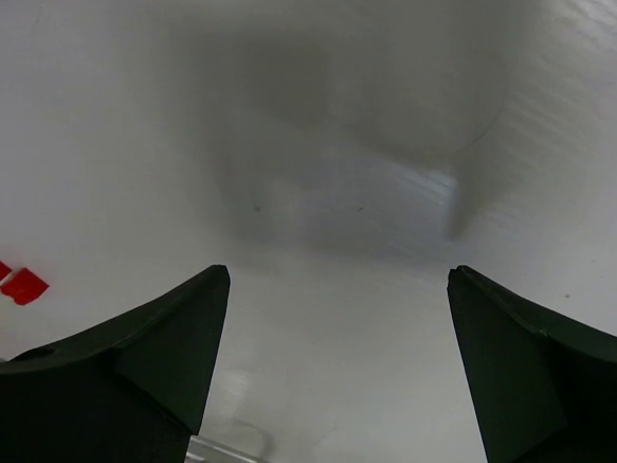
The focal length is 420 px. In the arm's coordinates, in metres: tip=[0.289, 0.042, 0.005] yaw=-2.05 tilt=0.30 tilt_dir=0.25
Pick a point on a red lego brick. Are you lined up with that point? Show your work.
Red lego brick: pixel (25, 285)
Spot straight below the gripper: (348, 235)
Offset right in the picture ≈ -0.175 m
Offset up in the picture ≈ -0.057 m
Picture right, in the arm's axes = (cos(yaw), sin(yaw)) = (cos(-2.05), sin(-2.05)) = (-0.461, -0.887)
Picture up, in the arm's axes = (-sin(yaw), cos(yaw)) = (0.887, -0.461)
Move = offset right * picture right + offset up * picture up = -0.175 * (-0.461, -0.887) + (-0.057) * (0.887, -0.461) = (0.030, 0.182) m
New position = tip + move = (0.289, 0.042) + (0.030, 0.182) = (0.319, 0.224) m
Length of the move = sqrt(0.030^2 + 0.182^2) = 0.184 m
Lined up (within 0.02 m)? 0.184 >= 0.02, so no
